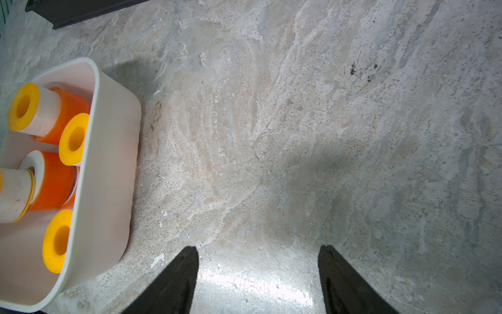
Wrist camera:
In the photo, the orange spool at pixel [75, 105] is found to the left of the gripper.
In the gripper's forward direction, the gap from the tips to the blank-faced spool at pixel [55, 175] measures 11 centimeters.
The horizontal offset in the image from the tool tip to the yellow-and-white roll at pixel [46, 100] is 25 centimeters to the left.
Along where the gripper points, the separation between its tips and the yellow-and-white roll at pixel [46, 100] is 15 centimeters.
To point straight at the orange spool at pixel [75, 105], the robot's hand shifts in its camera picture up.
The gripper's remaining advance to be level with the orange spool at pixel [75, 105] is 16 centimeters.
